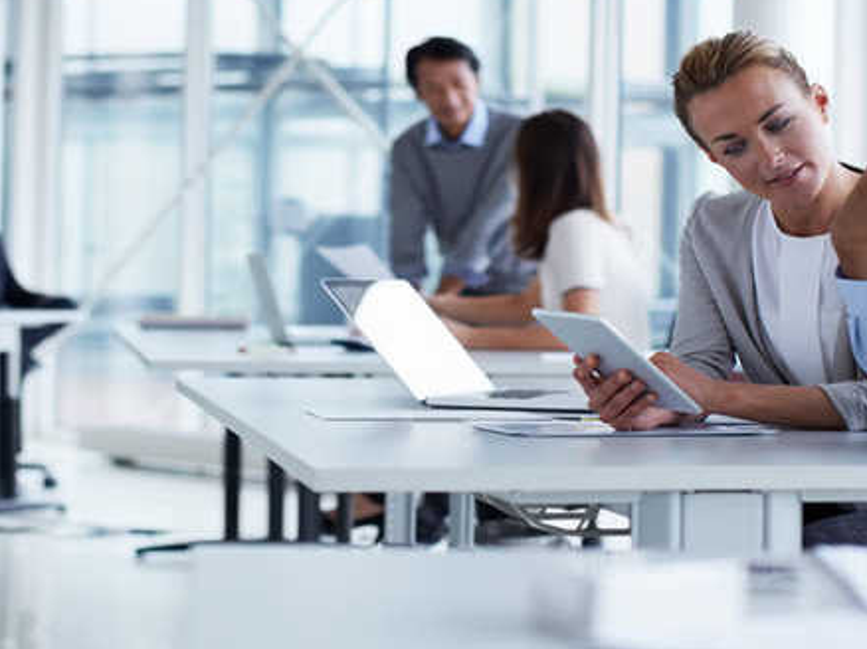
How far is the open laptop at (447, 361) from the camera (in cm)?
241.4
